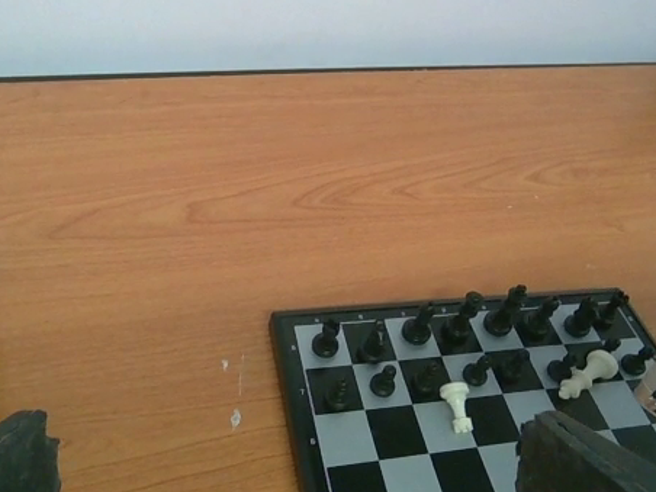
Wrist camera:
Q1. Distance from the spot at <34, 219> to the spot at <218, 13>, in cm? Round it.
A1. Roughly 30 centimeters.

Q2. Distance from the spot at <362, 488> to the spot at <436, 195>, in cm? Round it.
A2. Roughly 29 centimeters.

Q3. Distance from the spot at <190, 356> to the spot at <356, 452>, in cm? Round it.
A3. Roughly 12 centimeters.

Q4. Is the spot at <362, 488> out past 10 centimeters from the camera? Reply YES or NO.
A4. YES.

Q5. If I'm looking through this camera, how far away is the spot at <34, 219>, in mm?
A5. The depth is 422 millimeters.

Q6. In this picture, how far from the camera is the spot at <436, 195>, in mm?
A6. 527 millimeters.

